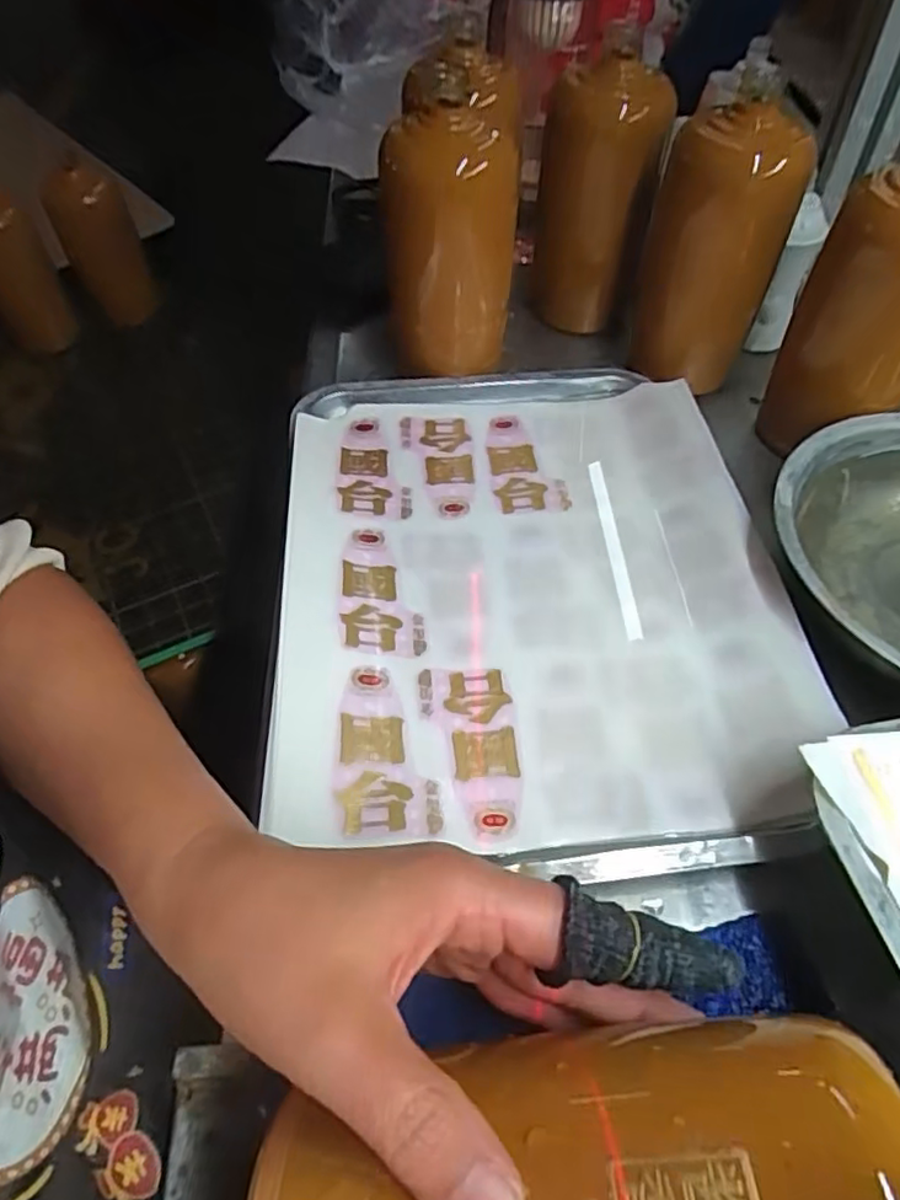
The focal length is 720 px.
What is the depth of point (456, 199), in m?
0.449
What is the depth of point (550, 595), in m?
0.396
